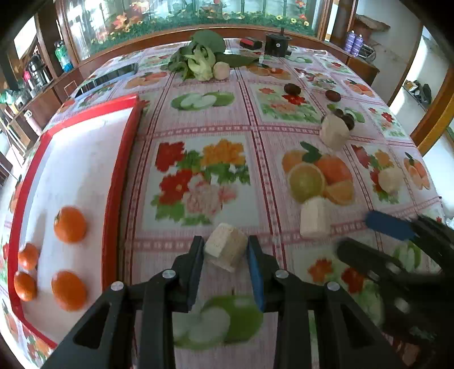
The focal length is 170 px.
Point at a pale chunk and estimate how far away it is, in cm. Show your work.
Location: (226, 245)
Edges: (209, 237), (242, 255)
Size in the image = sqrt((242 - 209)^2 + (255 - 237)^2) = 38 px
Actual size: about 2.4 cm
Distance = focal length * actual size / size in the image = 170 * 2.4 / 38 = 10.7 cm
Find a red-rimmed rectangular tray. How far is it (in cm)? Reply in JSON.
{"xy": [79, 162], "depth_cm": 16.4}
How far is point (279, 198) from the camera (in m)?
0.148
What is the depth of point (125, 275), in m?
0.114
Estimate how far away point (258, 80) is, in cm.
24.4
